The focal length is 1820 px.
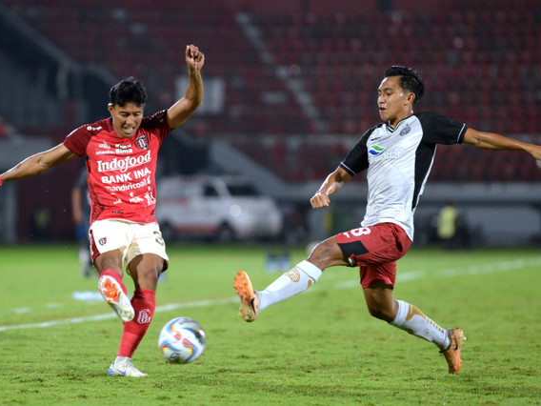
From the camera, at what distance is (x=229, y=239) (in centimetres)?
6084

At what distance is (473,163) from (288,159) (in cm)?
664

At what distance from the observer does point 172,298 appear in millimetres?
25937

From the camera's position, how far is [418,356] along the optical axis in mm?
15251

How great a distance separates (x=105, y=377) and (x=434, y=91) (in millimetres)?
53735

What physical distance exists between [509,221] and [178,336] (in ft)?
162

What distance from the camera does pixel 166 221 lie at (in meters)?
61.1

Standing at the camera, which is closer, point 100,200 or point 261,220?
point 100,200

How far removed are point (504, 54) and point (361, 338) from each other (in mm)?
50596

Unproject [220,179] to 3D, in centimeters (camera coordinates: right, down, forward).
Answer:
(-168, -78, 6122)

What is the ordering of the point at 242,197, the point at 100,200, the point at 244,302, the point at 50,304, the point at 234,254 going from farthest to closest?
the point at 242,197 > the point at 234,254 > the point at 50,304 > the point at 100,200 > the point at 244,302

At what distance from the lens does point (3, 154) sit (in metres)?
57.9

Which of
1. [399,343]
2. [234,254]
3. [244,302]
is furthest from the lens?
[234,254]

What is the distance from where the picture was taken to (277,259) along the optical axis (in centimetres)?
3669

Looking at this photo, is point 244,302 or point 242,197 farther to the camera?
point 242,197

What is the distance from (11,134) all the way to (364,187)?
11818mm

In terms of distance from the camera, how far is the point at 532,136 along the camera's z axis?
2471 inches

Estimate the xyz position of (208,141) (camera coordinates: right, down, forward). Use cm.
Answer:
(-220, -217, 6419)

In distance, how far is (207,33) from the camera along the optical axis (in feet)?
229

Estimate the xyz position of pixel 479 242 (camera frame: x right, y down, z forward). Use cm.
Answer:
(699, 132, 6088)

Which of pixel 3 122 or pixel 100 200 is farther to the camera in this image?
pixel 3 122

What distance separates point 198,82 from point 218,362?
2584 mm

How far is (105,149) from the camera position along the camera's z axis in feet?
43.1
